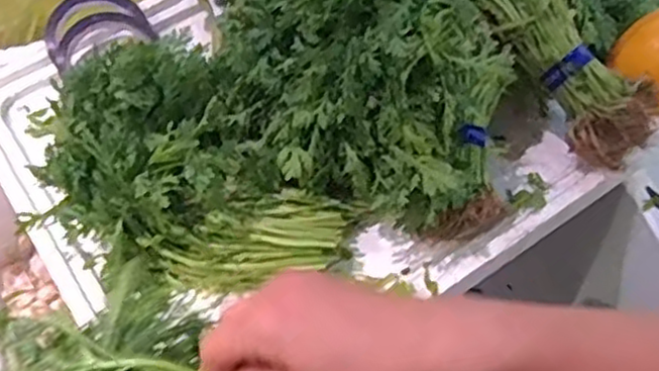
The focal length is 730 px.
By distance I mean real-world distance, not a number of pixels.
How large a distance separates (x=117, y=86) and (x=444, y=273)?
0.276 meters

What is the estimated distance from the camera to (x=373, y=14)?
0.521 metres

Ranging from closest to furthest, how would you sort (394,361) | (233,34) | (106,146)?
(394,361) < (106,146) < (233,34)

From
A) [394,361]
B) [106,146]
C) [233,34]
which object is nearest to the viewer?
[394,361]

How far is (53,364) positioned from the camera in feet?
1.218

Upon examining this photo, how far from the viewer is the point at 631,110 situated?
55.1 cm

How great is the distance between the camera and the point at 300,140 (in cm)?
55.2

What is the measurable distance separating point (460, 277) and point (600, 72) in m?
0.190

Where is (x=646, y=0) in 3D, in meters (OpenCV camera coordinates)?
(0.286, -0.166, 0.666)

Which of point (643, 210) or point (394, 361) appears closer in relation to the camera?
point (394, 361)

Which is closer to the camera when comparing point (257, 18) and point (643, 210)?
point (257, 18)

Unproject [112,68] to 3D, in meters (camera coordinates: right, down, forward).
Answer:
(-0.155, -0.083, 0.520)

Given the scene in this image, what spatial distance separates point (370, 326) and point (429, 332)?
0.026 meters

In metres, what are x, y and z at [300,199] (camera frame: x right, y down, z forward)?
(-0.023, 0.011, 0.562)

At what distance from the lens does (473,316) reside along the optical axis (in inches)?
12.75

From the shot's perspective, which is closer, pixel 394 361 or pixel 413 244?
pixel 394 361

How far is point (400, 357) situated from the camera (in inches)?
12.32

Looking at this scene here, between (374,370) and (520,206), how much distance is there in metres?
0.307

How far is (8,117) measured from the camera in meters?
0.664

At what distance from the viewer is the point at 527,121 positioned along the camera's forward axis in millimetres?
634

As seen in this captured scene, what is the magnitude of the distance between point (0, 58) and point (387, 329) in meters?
0.608

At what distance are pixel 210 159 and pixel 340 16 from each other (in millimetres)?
138

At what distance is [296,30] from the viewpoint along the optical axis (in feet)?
1.805
